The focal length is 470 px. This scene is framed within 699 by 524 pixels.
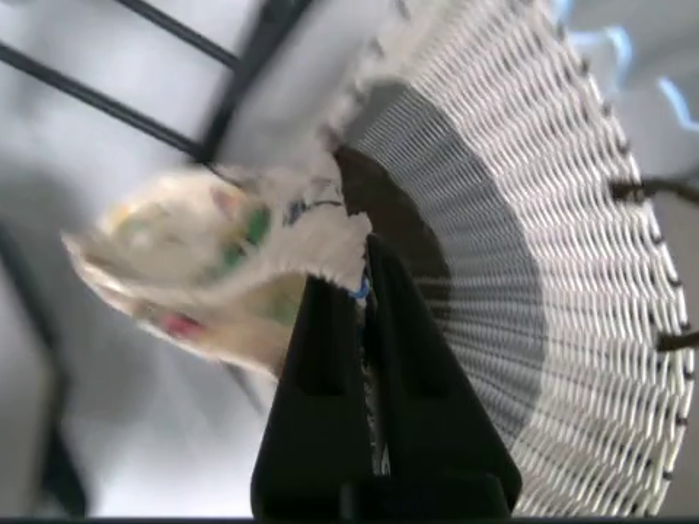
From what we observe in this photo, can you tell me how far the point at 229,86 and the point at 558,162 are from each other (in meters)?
0.47

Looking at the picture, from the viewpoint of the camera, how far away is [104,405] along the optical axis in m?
0.61

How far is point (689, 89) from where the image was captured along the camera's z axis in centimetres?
107.0

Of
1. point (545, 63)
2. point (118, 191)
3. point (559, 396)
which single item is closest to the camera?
point (545, 63)

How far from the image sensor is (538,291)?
1.687 ft

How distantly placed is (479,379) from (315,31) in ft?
1.87

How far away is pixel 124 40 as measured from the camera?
61.0cm

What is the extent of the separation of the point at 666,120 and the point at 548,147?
937 mm

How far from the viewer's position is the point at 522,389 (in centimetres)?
53.4

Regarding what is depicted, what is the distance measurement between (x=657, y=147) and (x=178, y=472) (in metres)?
1.23

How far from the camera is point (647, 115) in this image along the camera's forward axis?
43.63 inches

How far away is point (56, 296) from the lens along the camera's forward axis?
584 mm

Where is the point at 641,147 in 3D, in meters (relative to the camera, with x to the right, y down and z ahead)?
(0.664, -0.261, 1.119)

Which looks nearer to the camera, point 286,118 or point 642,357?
point 642,357

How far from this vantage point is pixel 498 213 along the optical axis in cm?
51.0

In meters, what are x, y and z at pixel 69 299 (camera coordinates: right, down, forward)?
(-0.371, 0.049, 0.591)

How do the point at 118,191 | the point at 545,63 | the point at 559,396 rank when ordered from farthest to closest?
1. the point at 118,191
2. the point at 559,396
3. the point at 545,63

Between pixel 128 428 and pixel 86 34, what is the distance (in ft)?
1.75

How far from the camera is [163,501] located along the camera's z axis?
64.6 centimetres

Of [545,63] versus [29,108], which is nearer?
[545,63]

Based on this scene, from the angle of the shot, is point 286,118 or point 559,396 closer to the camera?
point 559,396

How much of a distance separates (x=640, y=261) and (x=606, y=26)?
0.81m

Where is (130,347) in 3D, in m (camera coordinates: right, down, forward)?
(-0.302, 0.117, 0.623)
